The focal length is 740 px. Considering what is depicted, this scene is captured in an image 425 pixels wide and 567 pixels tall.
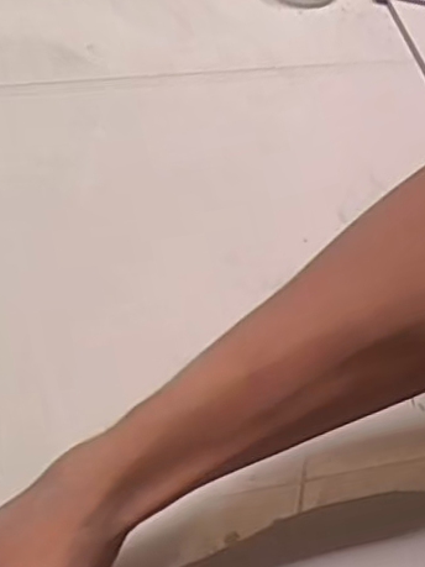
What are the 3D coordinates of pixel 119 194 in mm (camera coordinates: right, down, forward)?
(-84, -82, 697)

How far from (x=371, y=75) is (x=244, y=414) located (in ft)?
1.727

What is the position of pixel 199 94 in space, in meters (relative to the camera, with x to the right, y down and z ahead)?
(-0.011, -0.181, 0.718)

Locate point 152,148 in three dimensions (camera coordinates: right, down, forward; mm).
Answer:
(-54, -125, 698)

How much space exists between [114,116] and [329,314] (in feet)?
1.472

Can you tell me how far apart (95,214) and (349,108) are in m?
0.265

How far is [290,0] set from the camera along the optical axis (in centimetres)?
82.4

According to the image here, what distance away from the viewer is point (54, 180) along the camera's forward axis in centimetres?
68.6

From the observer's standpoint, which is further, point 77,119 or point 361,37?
point 361,37

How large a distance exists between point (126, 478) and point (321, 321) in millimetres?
99

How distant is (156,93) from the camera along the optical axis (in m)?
0.711

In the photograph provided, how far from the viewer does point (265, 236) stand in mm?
730

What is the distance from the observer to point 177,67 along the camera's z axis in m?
0.730

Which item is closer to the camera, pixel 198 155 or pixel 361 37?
pixel 198 155

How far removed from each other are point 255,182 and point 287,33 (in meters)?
0.192

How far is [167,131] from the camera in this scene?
2.300ft

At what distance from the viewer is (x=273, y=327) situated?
1.000 ft

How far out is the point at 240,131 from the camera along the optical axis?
28.13 inches

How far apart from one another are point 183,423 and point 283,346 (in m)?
0.050

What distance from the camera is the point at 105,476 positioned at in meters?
0.292
